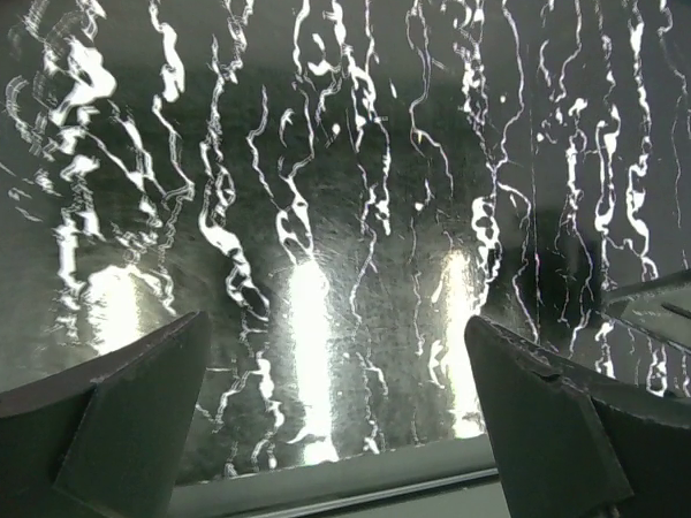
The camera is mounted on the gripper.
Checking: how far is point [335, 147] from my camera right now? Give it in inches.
13.8 inches
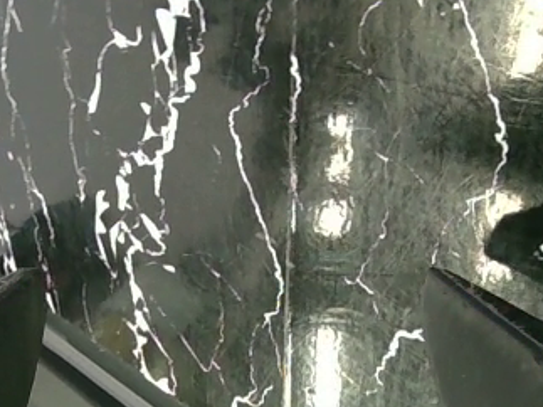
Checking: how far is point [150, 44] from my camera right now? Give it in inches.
8.6 inches
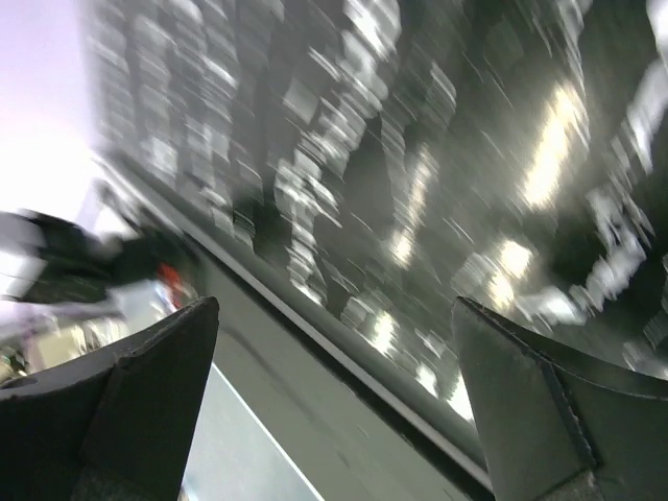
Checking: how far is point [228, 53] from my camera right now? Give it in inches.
11.9 inches
